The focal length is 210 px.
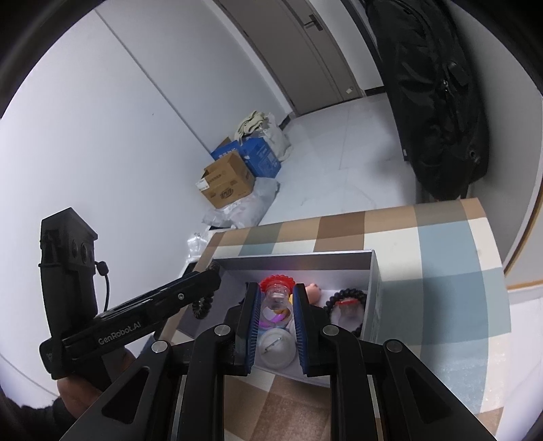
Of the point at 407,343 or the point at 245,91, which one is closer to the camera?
the point at 407,343

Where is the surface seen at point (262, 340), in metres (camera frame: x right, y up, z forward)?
(-0.014, -0.106, 0.192)

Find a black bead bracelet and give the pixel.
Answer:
[346, 295]

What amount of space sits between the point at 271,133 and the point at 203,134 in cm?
48.7

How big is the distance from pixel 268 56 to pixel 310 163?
1598 millimetres

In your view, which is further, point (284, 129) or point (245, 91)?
point (284, 129)

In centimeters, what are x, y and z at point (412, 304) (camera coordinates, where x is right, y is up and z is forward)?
(11.8, -6.0, 14.8)

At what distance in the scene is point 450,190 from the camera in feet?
0.96

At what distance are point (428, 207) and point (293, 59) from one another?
237.1cm

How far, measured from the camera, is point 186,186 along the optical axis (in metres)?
1.13

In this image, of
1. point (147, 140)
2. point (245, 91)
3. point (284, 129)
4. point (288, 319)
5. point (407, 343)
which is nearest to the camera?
point (407, 343)

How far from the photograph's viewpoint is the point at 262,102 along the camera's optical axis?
185.1cm

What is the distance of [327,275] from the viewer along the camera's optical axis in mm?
183

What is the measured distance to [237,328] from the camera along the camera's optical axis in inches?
3.13

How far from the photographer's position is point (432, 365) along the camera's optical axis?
0.339 ft

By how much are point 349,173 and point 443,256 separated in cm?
97.2

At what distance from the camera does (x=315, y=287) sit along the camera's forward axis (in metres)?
0.20

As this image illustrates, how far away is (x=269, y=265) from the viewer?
20.3 centimetres
